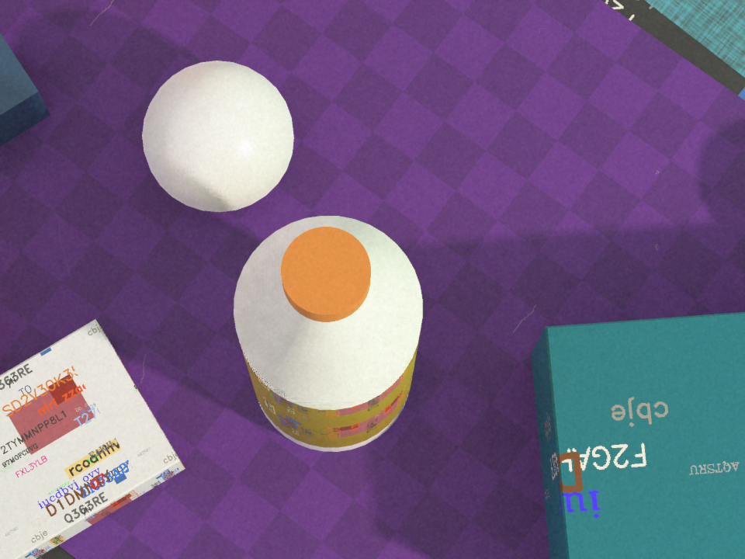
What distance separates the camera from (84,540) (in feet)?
2.898

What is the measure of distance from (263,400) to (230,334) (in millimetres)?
76

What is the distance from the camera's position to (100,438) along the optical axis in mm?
862

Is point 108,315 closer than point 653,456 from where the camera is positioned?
No

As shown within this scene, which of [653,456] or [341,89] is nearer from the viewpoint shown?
[653,456]

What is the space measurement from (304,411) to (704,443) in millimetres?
165

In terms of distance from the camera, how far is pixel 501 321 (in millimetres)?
904

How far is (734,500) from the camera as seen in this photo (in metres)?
0.819

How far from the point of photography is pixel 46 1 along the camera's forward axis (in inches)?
36.69

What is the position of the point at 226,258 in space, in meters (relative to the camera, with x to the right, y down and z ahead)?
(-0.064, -0.009, 0.909)

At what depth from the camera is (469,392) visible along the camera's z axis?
2.945 feet

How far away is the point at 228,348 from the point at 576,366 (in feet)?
0.528

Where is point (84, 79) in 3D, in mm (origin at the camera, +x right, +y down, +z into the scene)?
(-128, -89, 925)

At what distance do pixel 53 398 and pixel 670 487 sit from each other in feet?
0.844

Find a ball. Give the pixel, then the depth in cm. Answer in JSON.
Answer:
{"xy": [218, 136], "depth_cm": 85.4}

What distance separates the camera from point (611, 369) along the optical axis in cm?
83.0

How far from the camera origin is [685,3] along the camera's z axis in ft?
5.340
